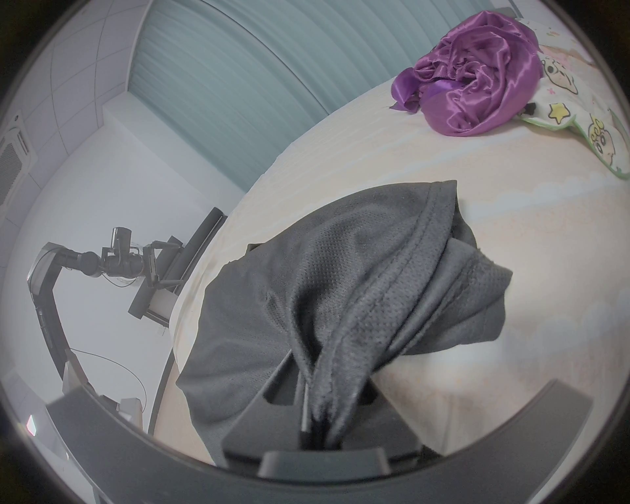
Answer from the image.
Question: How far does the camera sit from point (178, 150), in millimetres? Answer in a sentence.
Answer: The z-distance from the camera to point (178, 150) is 1617 mm.

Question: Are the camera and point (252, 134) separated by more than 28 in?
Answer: yes

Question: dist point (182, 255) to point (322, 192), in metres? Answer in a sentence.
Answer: Point (322, 192) lies at a distance from point (182, 255) of about 2.126 m.

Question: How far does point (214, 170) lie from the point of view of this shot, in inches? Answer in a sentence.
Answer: Point (214, 170) appears at a camera distance of 77.7 in.

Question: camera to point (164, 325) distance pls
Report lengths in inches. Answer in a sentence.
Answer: The camera is separated from point (164, 325) by 60.9 in.

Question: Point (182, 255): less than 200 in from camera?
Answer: yes

